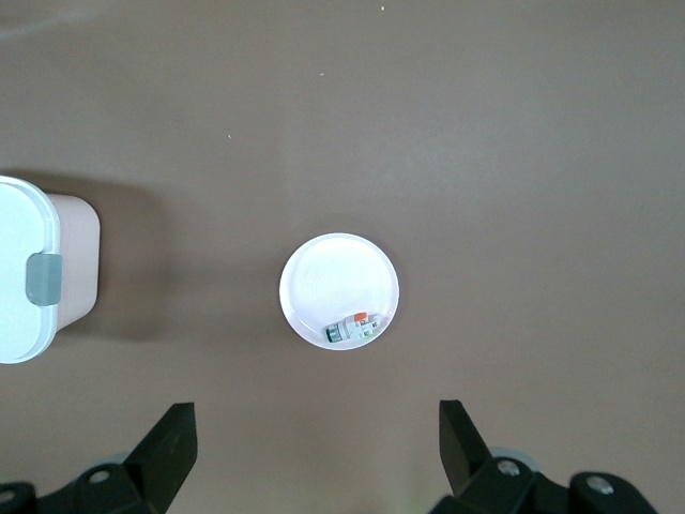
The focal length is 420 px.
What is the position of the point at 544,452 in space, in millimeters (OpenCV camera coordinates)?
(333, 324, 686)

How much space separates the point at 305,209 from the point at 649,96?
539 millimetres

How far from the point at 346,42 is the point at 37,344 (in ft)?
1.926

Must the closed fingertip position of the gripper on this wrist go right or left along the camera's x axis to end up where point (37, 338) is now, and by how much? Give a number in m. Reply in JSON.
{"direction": "left", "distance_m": 0.375}

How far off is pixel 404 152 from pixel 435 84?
0.110 meters

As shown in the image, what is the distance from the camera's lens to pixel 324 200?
2.106 feet

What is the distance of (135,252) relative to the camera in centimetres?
65.9

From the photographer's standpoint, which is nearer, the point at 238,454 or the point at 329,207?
the point at 329,207

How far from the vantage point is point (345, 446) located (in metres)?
0.693

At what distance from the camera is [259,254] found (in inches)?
25.79

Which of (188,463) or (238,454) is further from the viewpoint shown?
(238,454)

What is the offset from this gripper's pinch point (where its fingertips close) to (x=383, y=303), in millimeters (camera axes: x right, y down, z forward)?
(72, 11, 490)

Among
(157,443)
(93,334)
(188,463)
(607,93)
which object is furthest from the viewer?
(93,334)

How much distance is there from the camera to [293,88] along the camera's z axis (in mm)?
621

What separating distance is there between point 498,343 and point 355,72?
47.6cm

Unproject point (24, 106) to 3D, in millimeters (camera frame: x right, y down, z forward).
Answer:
(-495, -235, 634)

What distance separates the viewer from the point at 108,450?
70.4cm

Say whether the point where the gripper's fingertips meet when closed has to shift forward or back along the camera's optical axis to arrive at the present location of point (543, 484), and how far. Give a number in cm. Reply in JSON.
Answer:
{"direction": "back", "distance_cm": 6.0}

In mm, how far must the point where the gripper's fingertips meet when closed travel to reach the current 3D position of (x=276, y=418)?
573

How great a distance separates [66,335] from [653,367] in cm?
95.9

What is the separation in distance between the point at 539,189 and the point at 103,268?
0.699m

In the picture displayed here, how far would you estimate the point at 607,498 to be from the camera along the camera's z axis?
90 millimetres

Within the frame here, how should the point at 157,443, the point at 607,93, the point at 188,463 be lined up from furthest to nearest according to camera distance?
the point at 607,93 > the point at 188,463 > the point at 157,443

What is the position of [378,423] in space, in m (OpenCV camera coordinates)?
(0.056, 0.274, 0.686)

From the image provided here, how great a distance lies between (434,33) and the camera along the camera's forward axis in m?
0.605

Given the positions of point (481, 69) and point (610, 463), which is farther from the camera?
point (610, 463)

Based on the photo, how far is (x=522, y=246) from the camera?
0.642 meters
